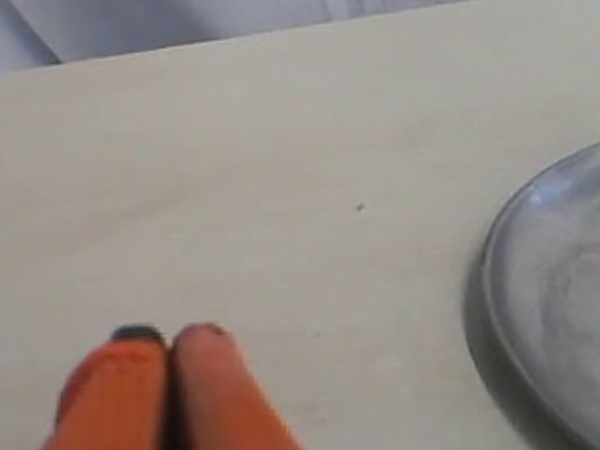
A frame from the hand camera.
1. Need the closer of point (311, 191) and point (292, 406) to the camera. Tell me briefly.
Point (292, 406) is closest.
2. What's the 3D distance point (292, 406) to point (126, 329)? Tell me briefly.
8.5 cm
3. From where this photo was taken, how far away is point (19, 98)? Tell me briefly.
The depth is 62.8 cm.
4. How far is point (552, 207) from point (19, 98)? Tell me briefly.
Somewhere around 34.4 cm.
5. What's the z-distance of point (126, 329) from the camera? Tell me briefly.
42.8 cm from the camera.
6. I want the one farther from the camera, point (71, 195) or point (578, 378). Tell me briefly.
I think point (71, 195).
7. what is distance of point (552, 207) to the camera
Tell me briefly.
45.8 cm, roughly.
